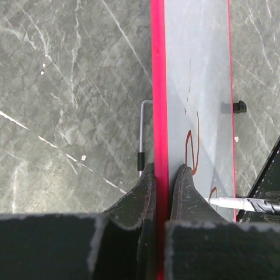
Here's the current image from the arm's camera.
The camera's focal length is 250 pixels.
1. Depth of the black clip at column 238, row 107 from the viewer, in cm? Answer in JSON.
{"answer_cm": 39.6}
2. What's the distance to the surface at column 53, row 206 from the camera position, in cm? Answer in JSON.
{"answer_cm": 34.4}
3. Check whether the distance from the camera to the surface at column 250, row 52 exceeds 19 centimeters. Answer in JSON.
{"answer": true}
4. closer to camera: the surface at column 9, row 161 or the surface at column 195, row 206? Answer in JSON.
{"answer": "surface at column 195, row 206"}
